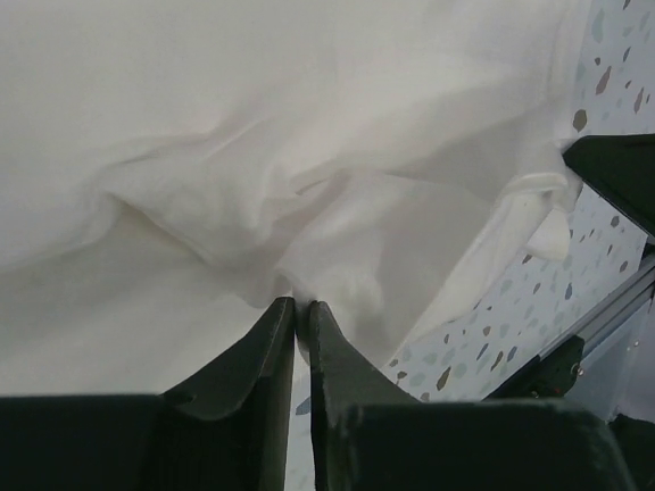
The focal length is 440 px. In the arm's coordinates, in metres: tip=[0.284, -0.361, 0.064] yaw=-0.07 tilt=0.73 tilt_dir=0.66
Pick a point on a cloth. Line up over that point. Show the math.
Cloth: pixel (198, 139)
Where the gripper would land: (249, 263)
Offset right in the image ≈ -0.012 m
Offset up in the image ≈ 0.049 m
Image right, in the arm's axes = (cos(yaw), sin(yaw)) = (cos(-0.07), sin(-0.07)) = (0.998, -0.070)
Image up, in the arm's axes = (-sin(yaw), cos(yaw)) = (0.070, 0.998)
Move = offset right × image right + offset up × image up = -0.012 × (0.998, -0.070) + 0.049 × (0.070, 0.998) = (-0.009, 0.050) m
Goal = tip + move = (0.284, -0.361) + (-0.009, 0.050) = (0.275, -0.311) m
Length of the move = √((-0.009)² + 0.050²) = 0.051 m
Lined up before the move (within 0.02 m)? 0.051 ≥ 0.02, so no
